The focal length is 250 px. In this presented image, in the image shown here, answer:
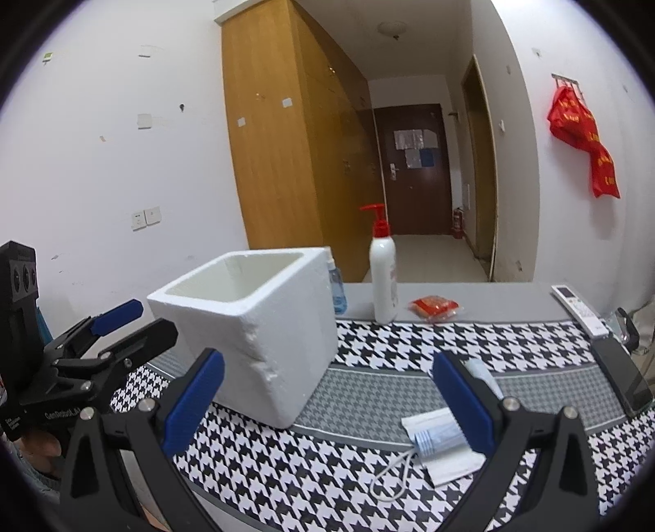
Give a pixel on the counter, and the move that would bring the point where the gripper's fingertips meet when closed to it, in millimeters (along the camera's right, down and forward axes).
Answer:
(470, 295), offset (292, -2, 327)

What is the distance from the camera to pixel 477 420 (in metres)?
0.064

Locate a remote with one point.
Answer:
(577, 308)

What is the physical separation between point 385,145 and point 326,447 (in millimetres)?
3909

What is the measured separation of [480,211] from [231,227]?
8.013 feet

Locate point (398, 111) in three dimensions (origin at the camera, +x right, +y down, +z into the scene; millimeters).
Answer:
(1050, -2504, 3038)

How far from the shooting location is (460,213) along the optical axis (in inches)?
125.82

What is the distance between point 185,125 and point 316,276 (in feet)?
4.797

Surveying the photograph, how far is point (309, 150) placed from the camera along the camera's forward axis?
4.370 feet

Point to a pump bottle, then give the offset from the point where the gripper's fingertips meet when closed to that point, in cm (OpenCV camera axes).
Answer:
(382, 282), offset (8.7, -3.1, 26.4)

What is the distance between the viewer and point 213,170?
4.527ft

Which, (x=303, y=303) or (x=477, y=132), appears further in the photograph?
(x=477, y=132)

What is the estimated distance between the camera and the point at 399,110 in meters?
3.023

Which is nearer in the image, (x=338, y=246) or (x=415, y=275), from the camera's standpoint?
(x=338, y=246)

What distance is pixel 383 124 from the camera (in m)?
3.207

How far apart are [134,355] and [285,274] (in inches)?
6.84

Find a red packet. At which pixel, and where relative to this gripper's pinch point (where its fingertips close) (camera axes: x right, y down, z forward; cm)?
(433, 305), offset (18.4, 1.0, 28.1)

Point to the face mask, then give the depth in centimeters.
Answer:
[440,436], 17.5 centimeters

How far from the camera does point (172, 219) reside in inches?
44.80

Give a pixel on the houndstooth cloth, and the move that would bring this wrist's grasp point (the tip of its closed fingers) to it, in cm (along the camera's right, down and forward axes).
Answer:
(409, 462), offset (7.9, 14.4, 5.8)

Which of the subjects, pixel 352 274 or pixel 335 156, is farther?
pixel 352 274

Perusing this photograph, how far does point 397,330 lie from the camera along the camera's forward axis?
0.402m

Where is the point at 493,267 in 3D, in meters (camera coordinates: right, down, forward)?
(1.441, -0.097, 1.835)
